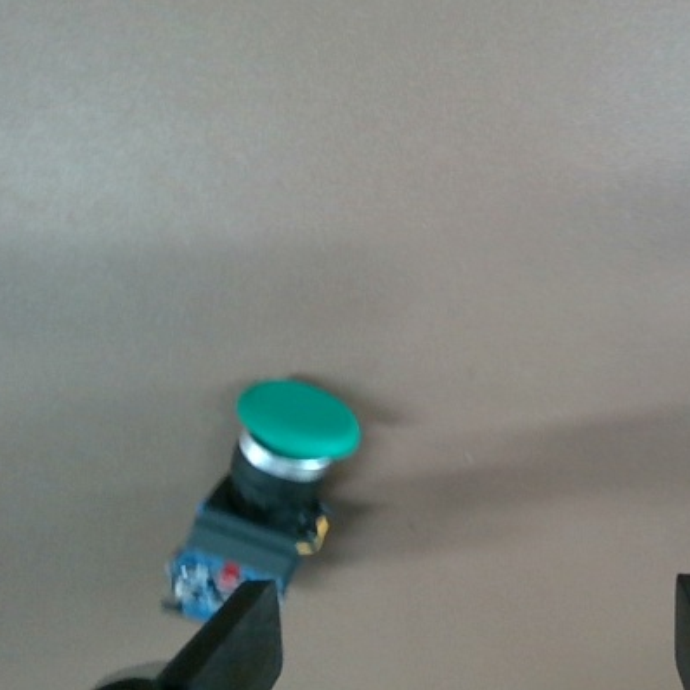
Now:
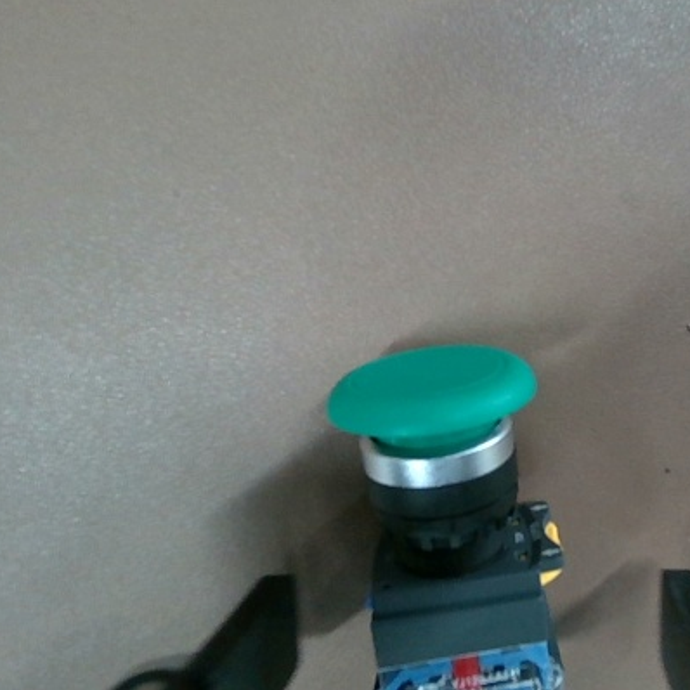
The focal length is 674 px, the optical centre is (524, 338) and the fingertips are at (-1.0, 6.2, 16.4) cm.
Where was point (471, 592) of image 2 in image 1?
[256, 533]
